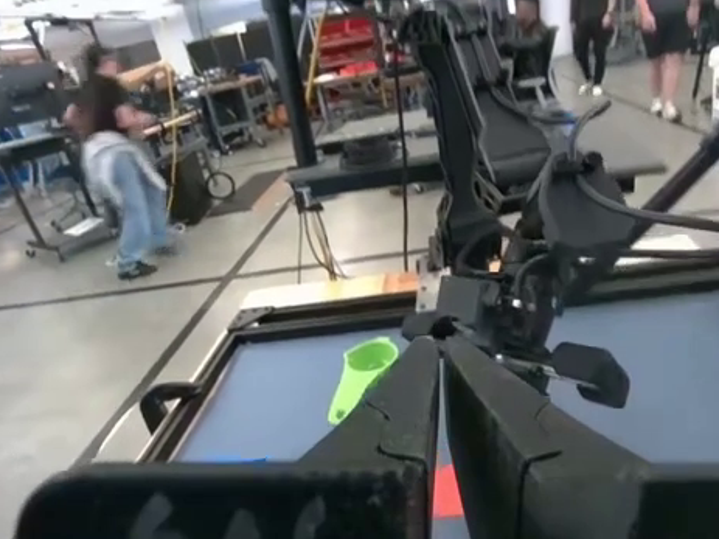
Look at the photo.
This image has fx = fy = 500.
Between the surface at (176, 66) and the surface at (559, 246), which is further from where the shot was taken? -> The surface at (176, 66)
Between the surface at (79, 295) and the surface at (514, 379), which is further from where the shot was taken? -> The surface at (79, 295)
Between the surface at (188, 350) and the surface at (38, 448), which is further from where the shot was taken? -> The surface at (188, 350)
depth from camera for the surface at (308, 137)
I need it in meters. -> Around 1.12m
